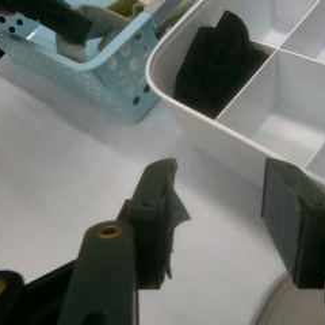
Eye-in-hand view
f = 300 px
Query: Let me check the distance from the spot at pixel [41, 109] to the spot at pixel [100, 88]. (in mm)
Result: 138mm
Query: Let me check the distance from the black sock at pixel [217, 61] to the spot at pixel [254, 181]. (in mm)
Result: 87mm
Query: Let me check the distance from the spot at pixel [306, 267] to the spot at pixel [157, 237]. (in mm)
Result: 39mm
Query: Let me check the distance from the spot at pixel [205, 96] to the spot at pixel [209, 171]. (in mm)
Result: 61mm
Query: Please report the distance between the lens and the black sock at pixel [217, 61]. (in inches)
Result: 7.6in
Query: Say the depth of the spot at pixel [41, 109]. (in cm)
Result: 35.0cm
